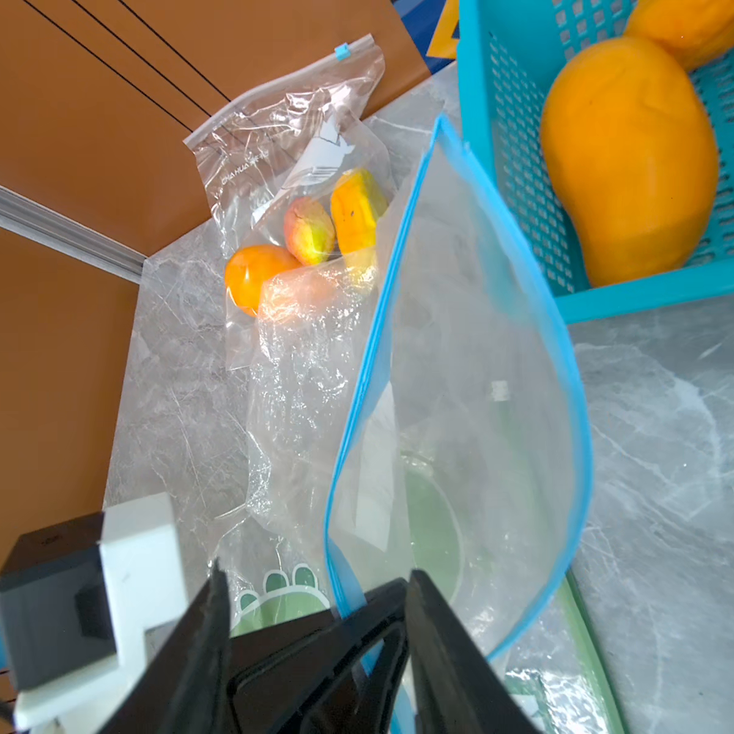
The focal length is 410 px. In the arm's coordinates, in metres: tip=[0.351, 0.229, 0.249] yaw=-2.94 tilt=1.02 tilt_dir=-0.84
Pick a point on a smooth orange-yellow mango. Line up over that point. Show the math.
Smooth orange-yellow mango: at (627, 136)
Going straight down, the gripper lands at: (556, 551)
Error right in the image ≈ 0.088 m
Error up in the image ≈ 0.209 m
Image right, in the arm's axes = (cos(yaw), sin(yaw)) = (cos(-2.94), sin(-2.94)) = (-0.980, -0.200)
Image up, in the arm's axes = (-sin(yaw), cos(yaw)) = (0.200, -0.980)
Move = error right × image right + error up × image up = 0.088 × (-0.980, -0.200) + 0.209 × (0.200, -0.980) = (-0.044, -0.222) m
Target = tip + move = (0.351, 0.229) + (-0.044, -0.222) = (0.307, 0.007) m
Length of the move = √((-0.044)² + (-0.222)²) = 0.226 m
Already lined up (within 0.02 m)? 0.226 ≥ 0.02, so no
